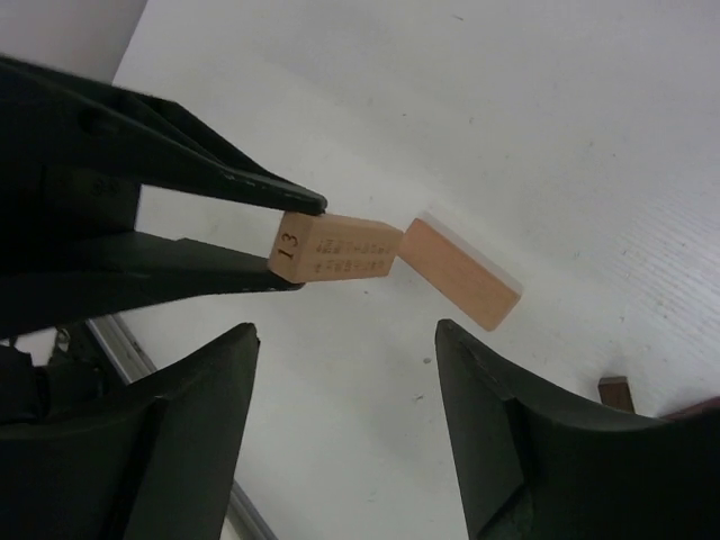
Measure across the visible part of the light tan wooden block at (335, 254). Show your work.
Real size: about 2.6 cm
Endpoints: (334, 279), (337, 216)
Apparent size = sqrt((337 - 334)^2 + (279 - 216)^2) = 63 px
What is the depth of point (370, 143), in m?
0.35
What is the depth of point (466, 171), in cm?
31.3
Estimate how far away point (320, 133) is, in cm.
38.1
